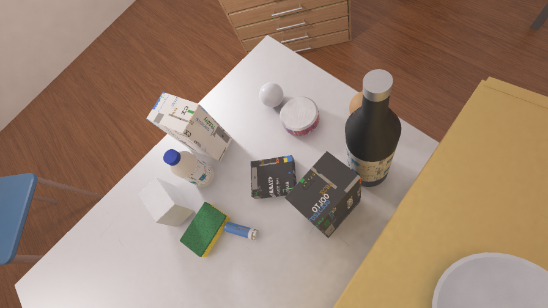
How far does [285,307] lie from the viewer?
520 millimetres

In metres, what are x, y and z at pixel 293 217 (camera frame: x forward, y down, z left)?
(0.575, 0.128, -0.040)

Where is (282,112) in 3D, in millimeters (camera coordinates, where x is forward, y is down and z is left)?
(629, -91, -18)

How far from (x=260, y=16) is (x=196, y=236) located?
1.360m

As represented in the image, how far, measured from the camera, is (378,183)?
0.542m

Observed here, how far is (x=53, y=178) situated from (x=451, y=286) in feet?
8.187

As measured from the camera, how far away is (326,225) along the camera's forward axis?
43.7 cm

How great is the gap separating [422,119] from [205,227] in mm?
1323

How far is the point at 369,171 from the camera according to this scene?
18.34 inches

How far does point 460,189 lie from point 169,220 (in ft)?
1.740

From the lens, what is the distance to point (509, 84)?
0.254 meters

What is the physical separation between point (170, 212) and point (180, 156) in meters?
0.120

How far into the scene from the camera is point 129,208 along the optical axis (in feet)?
2.255

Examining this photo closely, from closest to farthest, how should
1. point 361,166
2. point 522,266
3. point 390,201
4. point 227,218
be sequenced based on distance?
point 522,266, point 361,166, point 390,201, point 227,218

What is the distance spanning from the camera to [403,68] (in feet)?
5.299

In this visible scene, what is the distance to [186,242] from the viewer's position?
58.8 centimetres

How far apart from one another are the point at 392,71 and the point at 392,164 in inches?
49.37

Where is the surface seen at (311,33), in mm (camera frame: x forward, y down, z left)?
(1696, -720, -224)

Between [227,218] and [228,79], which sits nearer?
[227,218]

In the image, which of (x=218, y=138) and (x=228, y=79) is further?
(x=228, y=79)

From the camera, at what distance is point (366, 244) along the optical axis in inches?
20.56

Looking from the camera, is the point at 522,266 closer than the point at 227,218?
Yes

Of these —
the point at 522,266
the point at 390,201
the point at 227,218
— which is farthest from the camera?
the point at 227,218
